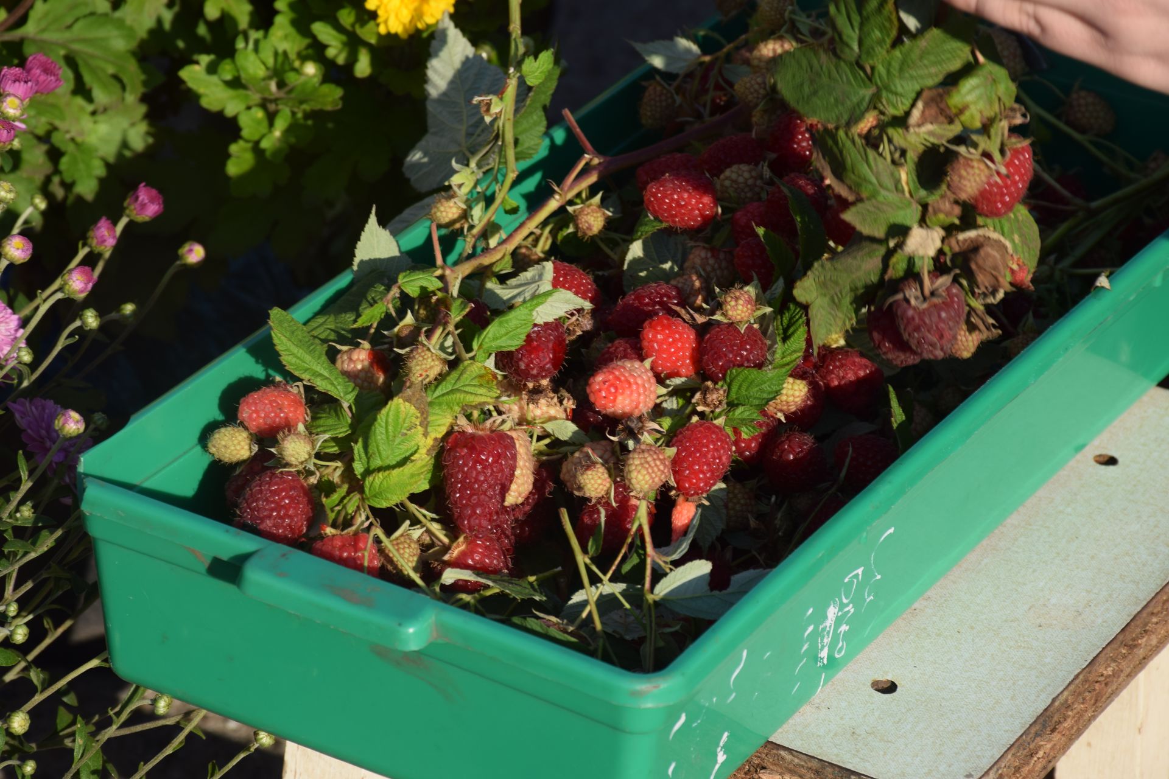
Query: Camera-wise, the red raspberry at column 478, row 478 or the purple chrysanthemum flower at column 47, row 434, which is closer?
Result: red raspberry
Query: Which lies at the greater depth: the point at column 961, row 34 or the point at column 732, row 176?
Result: point at column 732, row 176
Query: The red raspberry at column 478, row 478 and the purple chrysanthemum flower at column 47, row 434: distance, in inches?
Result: 6.9
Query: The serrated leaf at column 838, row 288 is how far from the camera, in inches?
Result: 20.6
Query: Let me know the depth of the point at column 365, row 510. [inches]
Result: 20.3
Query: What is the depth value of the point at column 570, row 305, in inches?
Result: 22.0
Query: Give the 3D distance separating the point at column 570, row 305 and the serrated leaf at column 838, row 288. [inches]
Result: 3.3
